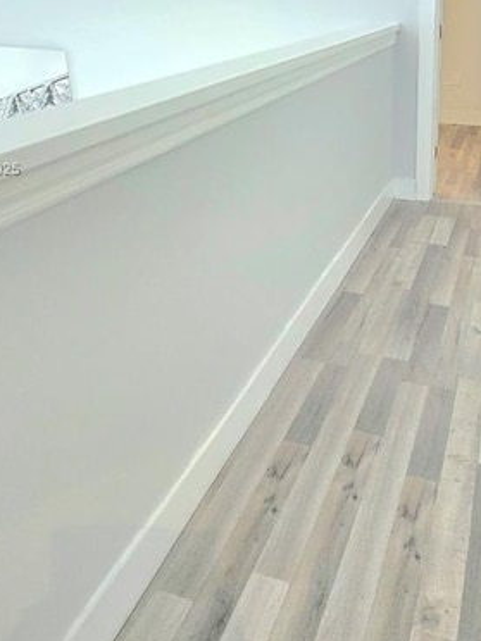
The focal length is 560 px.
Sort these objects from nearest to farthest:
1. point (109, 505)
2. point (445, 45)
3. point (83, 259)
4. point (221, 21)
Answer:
point (83, 259), point (109, 505), point (221, 21), point (445, 45)

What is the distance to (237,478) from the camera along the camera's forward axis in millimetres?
1728

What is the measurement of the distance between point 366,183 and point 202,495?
1.70m

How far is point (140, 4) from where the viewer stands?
3224mm

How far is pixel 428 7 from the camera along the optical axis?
97.2 inches

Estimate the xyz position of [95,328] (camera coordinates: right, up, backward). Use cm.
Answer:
(-26, 1, -116)

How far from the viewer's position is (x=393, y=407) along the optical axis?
72.9 inches

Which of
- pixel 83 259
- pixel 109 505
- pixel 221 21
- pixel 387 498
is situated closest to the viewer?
pixel 83 259

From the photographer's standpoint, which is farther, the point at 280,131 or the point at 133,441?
the point at 280,131

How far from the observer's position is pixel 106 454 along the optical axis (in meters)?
1.29

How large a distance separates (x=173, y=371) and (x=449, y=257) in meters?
1.64

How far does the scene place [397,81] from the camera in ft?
9.08

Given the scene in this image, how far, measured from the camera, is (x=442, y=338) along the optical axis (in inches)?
82.4

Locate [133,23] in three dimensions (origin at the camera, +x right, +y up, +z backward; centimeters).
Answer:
(-68, 188, -333)

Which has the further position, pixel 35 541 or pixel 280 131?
pixel 280 131

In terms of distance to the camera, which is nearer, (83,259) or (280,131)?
(83,259)

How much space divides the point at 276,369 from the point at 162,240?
0.84 m

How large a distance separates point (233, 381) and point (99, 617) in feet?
2.01

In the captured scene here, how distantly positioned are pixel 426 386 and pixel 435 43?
1835 mm

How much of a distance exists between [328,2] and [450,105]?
2298 mm

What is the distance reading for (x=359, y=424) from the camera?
1.82 m

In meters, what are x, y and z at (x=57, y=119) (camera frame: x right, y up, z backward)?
(-0.30, 0.34, -0.95)

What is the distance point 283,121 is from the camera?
1682mm
